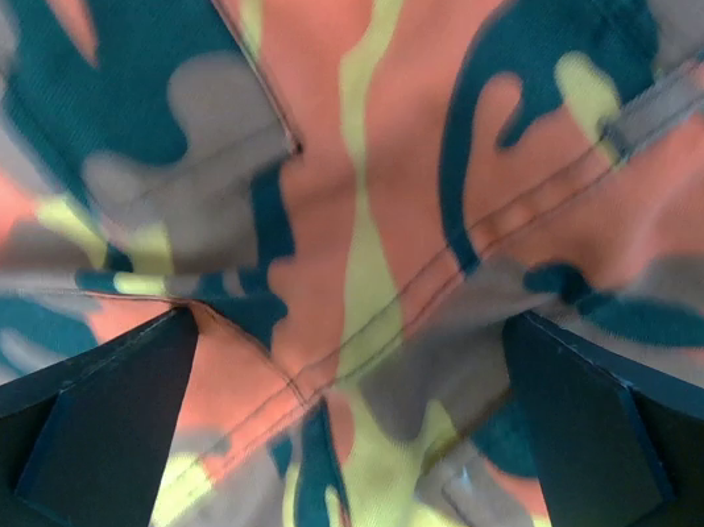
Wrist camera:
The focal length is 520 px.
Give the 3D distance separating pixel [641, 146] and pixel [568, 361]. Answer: ~61 mm.
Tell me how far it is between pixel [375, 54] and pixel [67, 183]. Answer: ~87 mm.
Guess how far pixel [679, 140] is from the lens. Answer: ~127 mm.
